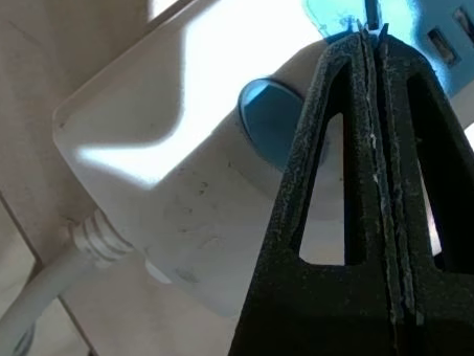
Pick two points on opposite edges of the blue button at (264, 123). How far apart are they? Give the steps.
Physical size ≈ 1.5 cm
Opposite edges: (257, 153), (276, 79)
Size in pixels = √((276 − 257)² + (153 − 79)²) = 76 px
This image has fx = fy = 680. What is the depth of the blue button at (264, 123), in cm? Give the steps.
Distance = focal length × physical size / size in pixels = 680 × 1.5 / 76 = 13.4 cm
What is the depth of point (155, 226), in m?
0.140
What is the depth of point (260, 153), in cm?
13.7
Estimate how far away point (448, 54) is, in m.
0.140
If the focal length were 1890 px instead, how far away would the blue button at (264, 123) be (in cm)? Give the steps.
Distance = focal length × physical size / size in pixels = 1890 × 1.5 / 76 = 37.3 cm
